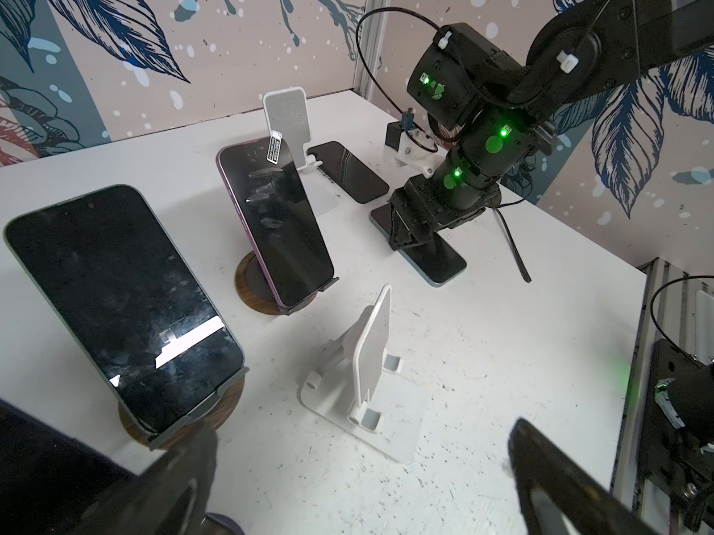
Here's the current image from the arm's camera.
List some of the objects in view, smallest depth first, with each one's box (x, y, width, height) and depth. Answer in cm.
1. white plastic phone stand: [300, 284, 126, 180], 20.9 cm
2. round wooden phone stand: [118, 376, 127, 74], 24.4 cm
3. round wooden phone stand: [234, 251, 81, 64], 32.4 cm
4. white plastic phone stand: [262, 87, 76, 130], 38.6 cm

